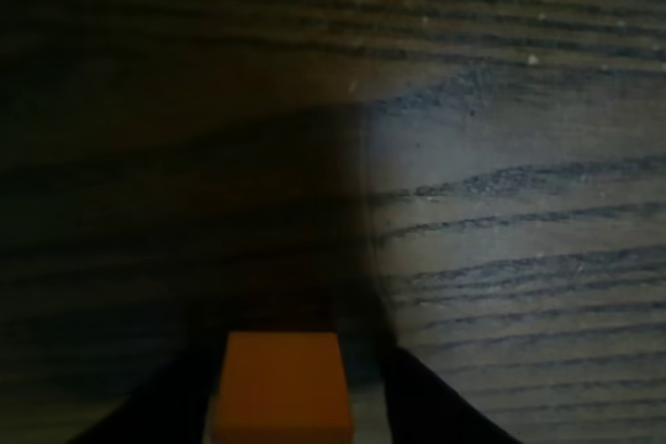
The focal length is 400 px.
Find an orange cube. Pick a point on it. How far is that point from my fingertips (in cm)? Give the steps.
Where the fingertips would meet: at (293, 370), depth ≈ 9.6 cm
Orange cube: at (283, 392), depth ≈ 7.8 cm
Forward = object depth − fingertip depth = 7.8 − 9.6 = -1.8 cm
Right of the fingertips ≈ -0.2 cm
Down from the fingertips ≈ -0.2 cm
Straight-line distance = √(forward² + right² + down²) = √((-1.8)² + (-0.2)² + (-0.2)²) = 1.8 cm
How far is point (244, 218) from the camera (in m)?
0.083
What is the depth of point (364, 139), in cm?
7.7
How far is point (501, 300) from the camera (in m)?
0.092
